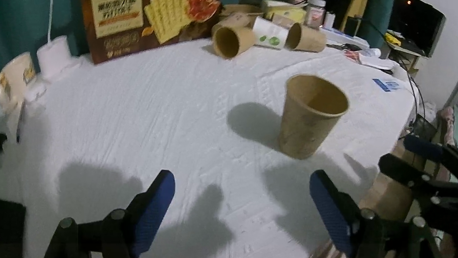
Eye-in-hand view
Operator: Figure out the length of the cup at pixel (301, 130). (in centimeters) Number only.
Robot: 9.7
Operator: How far away does the cup at pixel (301, 130) sit from the point where this was shot (centimeters)? Number only.
Robot: 20.4
